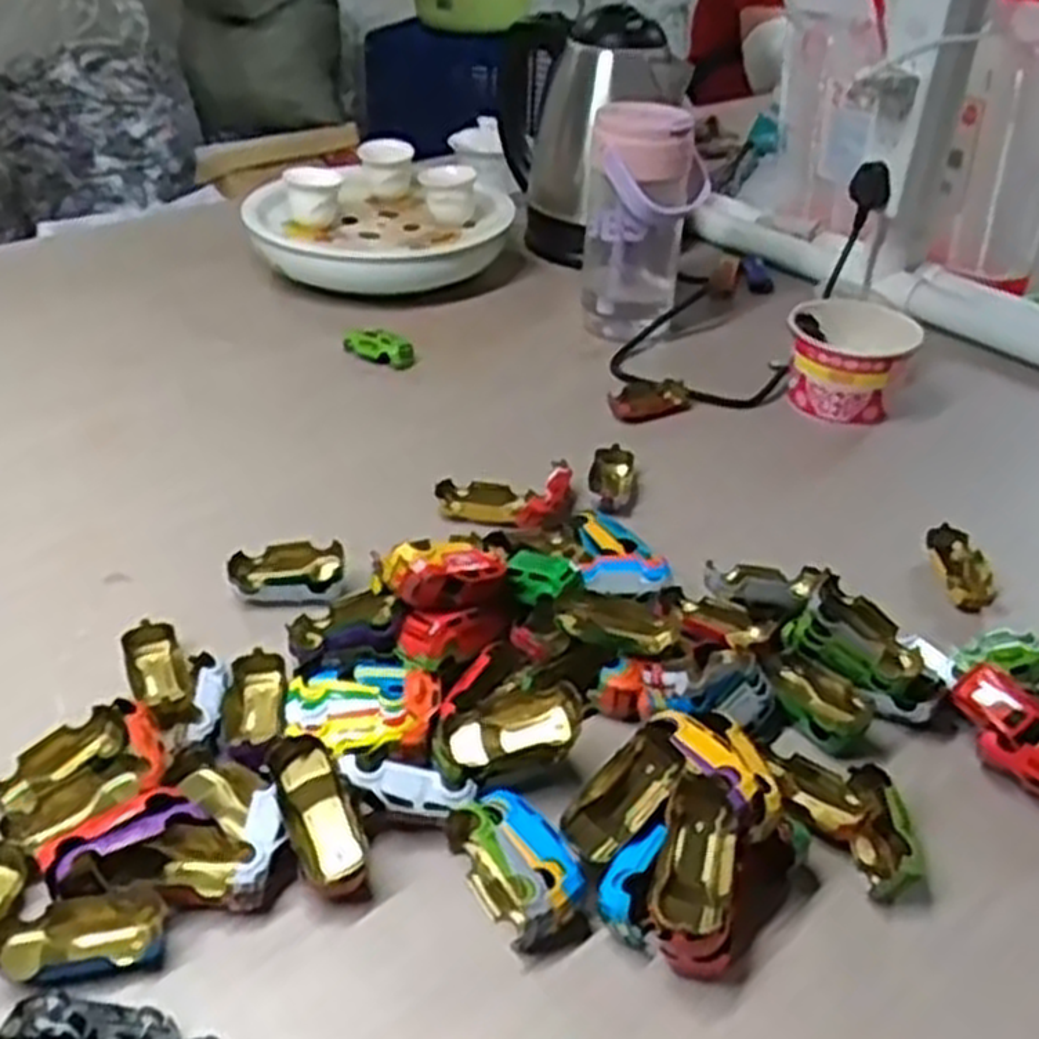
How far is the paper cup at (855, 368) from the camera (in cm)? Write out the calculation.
Edge pixels: (791, 338), (924, 338)
True size ≈ 10.0 cm
Size in pixels = 924 − 791 = 133 px
Focal length ≈ 1090 px
Depth = focal length × true size / size in pixels = 1090 × 10.0 / 133 = 82.0 cm
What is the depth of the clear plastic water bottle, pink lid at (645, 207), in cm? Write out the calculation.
Edge pixels: (642, 101), (625, 341)
True size ≈ 19.8 cm
Size in pixels = √((642 − 625)² + (341 − 101)²) = 241 px
Depth = focal length × true size / size in pixels = 1090 × 19.8 / 241 = 89.6 cm
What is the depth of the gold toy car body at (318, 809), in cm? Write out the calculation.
Edge pixels: (296, 736), (347, 901)
True size ≈ 7.6 cm
Size in pixels = √((347 − 296)² + (901 − 736)²) = 173 px
Depth = focal length × true size / size in pixels = 1090 × 7.6 / 173 = 47.9 cm
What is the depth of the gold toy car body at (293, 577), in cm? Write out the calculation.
Edge pixels: (227, 575), (344, 571)
True size ≈ 6.7 cm
Size in pixels = √((344 − 227)² + (575 − 571)²) = 117 px
Depth = focal length × true size / size in pixels = 1090 × 6.7 / 117 = 62.4 cm
